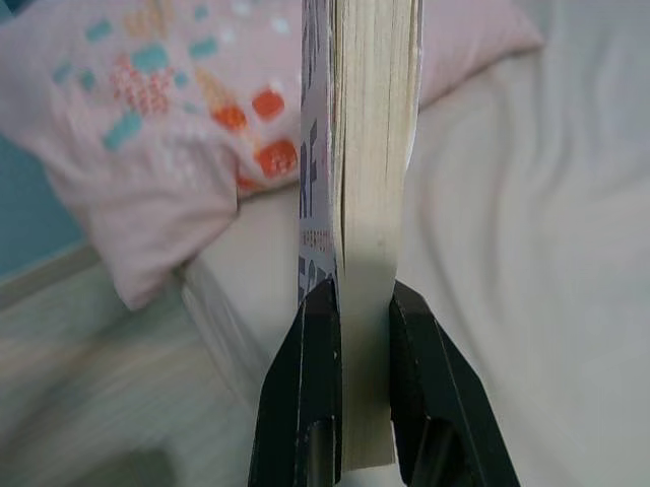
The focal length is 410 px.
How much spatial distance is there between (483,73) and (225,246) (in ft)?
1.322

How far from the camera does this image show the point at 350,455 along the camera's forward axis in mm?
90

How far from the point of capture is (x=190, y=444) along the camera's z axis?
0.777m

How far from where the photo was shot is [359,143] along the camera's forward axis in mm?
86

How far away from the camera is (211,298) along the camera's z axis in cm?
38.0

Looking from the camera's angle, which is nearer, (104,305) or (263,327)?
(263,327)

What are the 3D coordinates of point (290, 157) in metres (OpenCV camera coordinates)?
(-0.032, -0.077, 0.387)

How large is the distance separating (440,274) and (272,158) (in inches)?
7.16

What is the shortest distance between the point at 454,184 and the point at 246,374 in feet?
0.901

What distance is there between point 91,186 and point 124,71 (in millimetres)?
102

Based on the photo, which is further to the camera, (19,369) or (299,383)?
(19,369)

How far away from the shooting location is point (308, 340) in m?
0.077

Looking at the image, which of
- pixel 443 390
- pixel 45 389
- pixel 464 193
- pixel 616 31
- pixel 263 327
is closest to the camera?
pixel 443 390

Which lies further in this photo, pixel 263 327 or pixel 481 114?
pixel 481 114

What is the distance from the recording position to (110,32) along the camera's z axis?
37.6 centimetres

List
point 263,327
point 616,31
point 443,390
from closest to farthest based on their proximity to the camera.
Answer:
point 443,390 → point 263,327 → point 616,31

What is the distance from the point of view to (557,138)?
0.461m

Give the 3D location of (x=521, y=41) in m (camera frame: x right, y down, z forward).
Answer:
(0.259, -0.263, 0.543)

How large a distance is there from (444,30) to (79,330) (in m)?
0.846

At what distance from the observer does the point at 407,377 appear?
0.249 ft

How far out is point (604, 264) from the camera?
364mm

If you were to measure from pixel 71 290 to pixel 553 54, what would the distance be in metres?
0.973

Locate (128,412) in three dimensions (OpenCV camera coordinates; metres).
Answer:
(-0.380, 0.333, 0.798)
